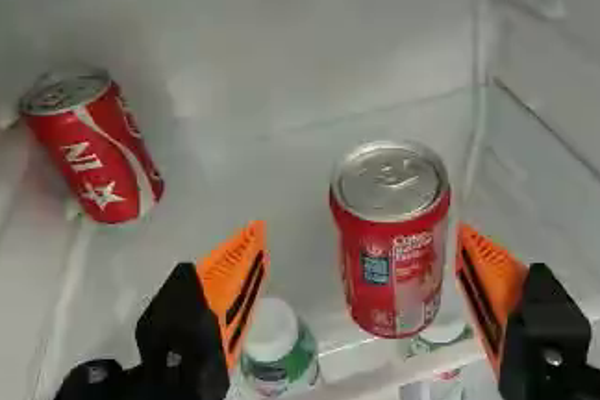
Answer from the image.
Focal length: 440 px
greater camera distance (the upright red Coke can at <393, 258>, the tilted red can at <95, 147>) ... the tilted red can
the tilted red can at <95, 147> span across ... 2.3 inches
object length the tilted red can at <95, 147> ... 4.4 inches
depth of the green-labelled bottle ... 11.6 inches
